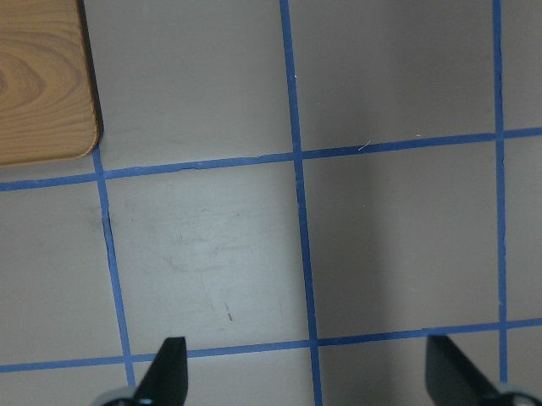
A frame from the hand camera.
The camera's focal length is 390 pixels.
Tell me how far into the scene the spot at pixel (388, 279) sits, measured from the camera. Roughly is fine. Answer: about 49 centimetres
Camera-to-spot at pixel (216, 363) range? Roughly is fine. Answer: about 51 centimetres
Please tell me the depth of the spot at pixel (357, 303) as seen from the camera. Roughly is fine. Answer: about 49 centimetres
